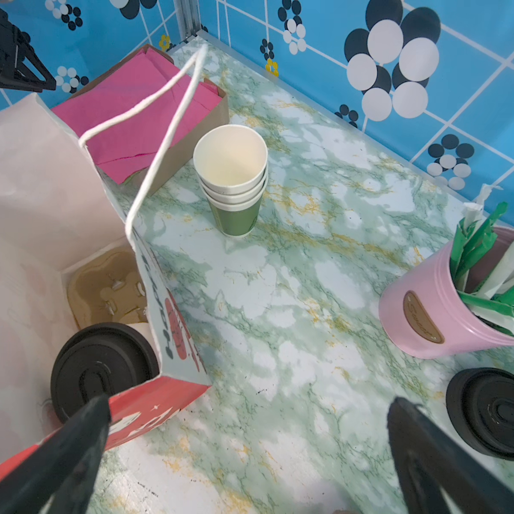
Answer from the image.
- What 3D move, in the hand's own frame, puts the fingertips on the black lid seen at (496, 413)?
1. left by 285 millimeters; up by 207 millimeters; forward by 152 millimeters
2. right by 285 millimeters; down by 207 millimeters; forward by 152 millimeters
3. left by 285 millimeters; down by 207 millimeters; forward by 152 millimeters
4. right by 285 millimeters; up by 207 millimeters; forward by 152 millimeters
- 2
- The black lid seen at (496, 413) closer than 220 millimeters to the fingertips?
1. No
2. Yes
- 1
